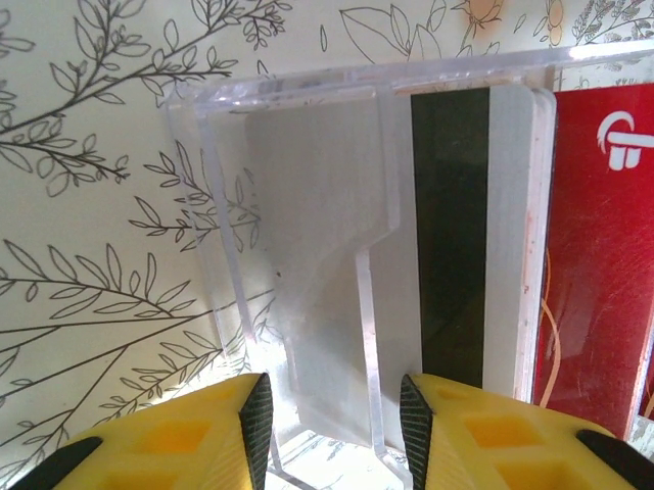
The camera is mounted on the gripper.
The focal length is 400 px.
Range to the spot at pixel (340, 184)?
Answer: 85mm
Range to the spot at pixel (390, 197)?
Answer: 81mm
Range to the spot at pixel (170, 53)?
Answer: 79mm
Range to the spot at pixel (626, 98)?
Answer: 71mm
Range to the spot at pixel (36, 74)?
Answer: 68mm
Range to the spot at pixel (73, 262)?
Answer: 77mm
